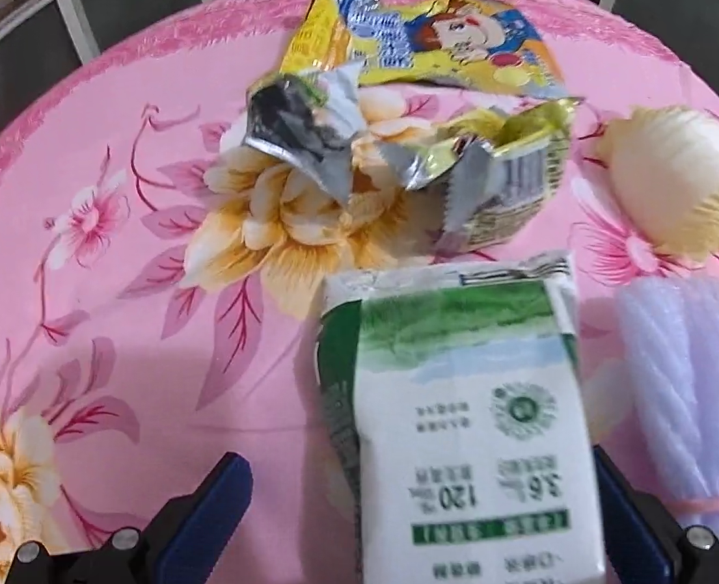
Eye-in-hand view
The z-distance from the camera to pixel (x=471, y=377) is 90 mm.
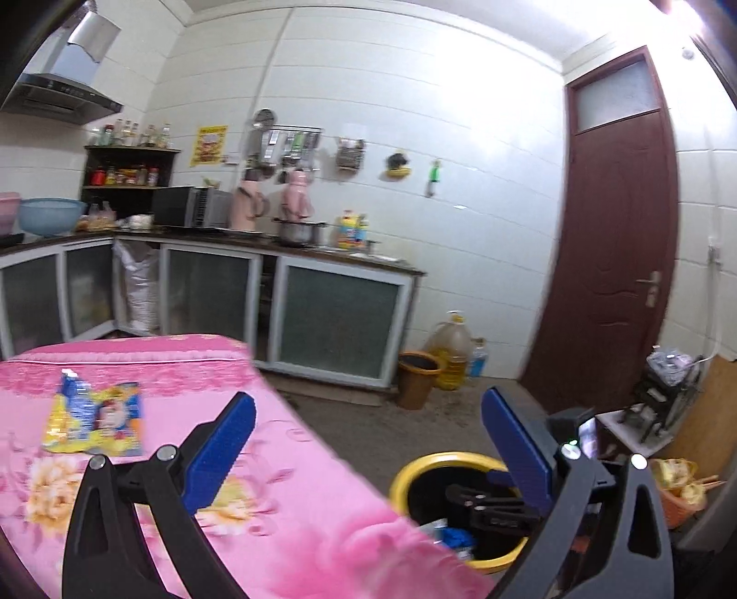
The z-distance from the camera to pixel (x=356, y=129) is 1576 mm.
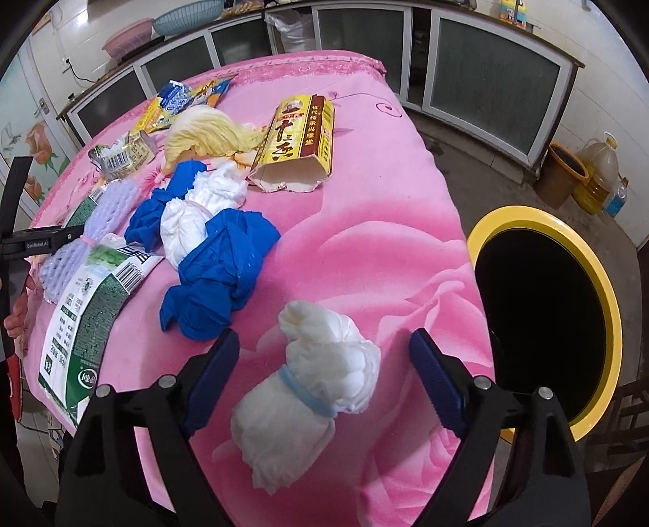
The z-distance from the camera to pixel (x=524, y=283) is 279 mm.
